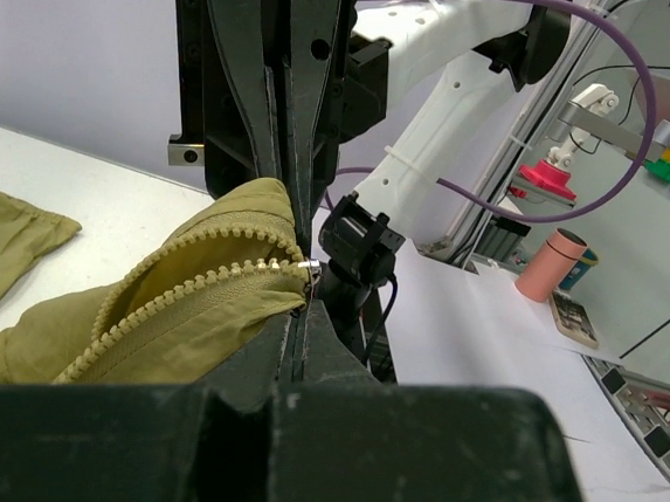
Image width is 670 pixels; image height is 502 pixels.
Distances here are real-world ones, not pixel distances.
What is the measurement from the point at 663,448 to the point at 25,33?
105.6 cm

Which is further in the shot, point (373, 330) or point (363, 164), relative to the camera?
point (363, 164)

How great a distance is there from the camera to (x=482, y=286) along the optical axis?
0.85 metres

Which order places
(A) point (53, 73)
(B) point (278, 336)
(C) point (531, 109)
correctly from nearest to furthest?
1. (B) point (278, 336)
2. (A) point (53, 73)
3. (C) point (531, 109)

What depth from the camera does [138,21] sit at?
2.129ft

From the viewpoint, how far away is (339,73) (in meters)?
0.20

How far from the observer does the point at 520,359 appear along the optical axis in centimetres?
69.0

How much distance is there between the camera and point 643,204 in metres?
2.60

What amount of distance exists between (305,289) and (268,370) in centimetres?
5.4

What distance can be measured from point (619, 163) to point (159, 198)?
9.574 ft

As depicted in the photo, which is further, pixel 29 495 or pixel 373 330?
pixel 373 330

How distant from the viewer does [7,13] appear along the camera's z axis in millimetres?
628

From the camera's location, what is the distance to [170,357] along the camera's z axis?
0.13 meters

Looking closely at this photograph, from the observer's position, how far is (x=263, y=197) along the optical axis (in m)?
0.15

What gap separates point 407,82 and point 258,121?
232mm

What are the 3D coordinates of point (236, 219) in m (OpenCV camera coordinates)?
(-0.031, -0.010, 0.143)

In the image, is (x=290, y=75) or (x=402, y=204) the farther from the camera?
(x=402, y=204)

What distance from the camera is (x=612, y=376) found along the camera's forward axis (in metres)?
0.73

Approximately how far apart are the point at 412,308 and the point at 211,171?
1.737ft

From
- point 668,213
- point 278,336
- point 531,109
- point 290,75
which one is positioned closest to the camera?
point 278,336

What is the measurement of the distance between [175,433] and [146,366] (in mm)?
109

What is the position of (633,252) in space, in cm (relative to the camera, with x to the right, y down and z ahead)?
(163.1, 0.7, 254.6)

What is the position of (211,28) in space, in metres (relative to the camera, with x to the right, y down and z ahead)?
(-0.047, -0.084, 0.173)
